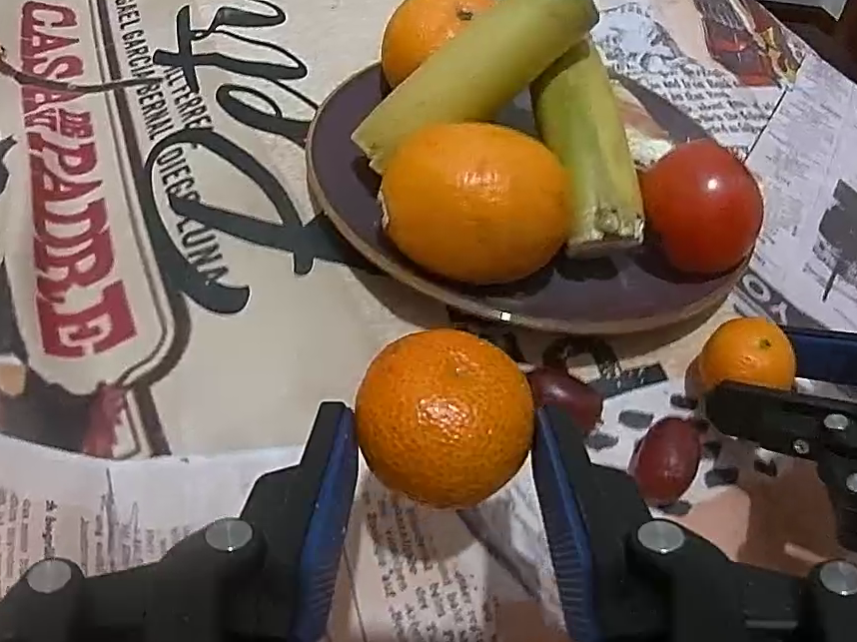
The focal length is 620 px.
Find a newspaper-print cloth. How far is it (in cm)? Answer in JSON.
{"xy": [66, 302], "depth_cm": 19.4}
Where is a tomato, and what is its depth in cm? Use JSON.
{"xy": [704, 199], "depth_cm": 20.2}
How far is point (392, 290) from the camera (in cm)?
21.9
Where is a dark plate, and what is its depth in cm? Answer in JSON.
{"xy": [621, 293], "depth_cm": 21.7}
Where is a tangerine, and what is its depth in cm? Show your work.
Location: (443, 405)
Endpoints: (362, 381), (524, 455)
Apparent size = √((524 − 362)² + (455 − 381)²) = 178 px
True size ≈ 3.4 cm
Depth = focal length × true size ÷ apparent size = 620 × 3.4 ÷ 178 = 11.8 cm
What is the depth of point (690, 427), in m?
0.18
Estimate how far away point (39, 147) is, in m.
0.23
